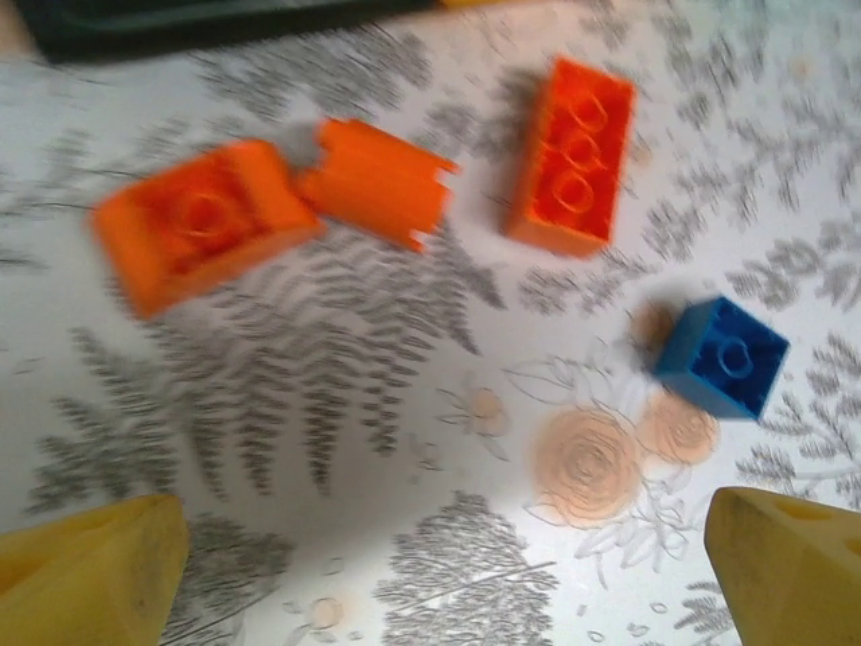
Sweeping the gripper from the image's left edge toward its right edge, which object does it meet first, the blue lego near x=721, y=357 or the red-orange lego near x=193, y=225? the red-orange lego
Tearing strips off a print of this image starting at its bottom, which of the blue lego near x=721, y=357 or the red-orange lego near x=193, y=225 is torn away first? the blue lego
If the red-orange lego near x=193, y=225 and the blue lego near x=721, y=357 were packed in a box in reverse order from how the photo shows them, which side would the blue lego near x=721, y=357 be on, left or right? left
